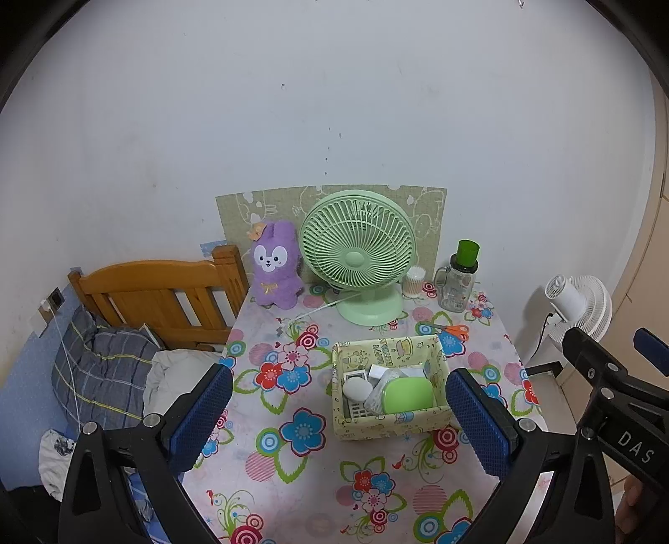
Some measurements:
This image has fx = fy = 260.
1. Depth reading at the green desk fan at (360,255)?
17.5 inches
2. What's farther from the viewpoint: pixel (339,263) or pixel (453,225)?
pixel (453,225)
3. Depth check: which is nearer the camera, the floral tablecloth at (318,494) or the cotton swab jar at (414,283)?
the floral tablecloth
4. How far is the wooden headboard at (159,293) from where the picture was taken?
29.8 inches
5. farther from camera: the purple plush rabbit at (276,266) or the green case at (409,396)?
the purple plush rabbit
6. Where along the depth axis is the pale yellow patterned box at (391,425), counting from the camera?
13.6 inches
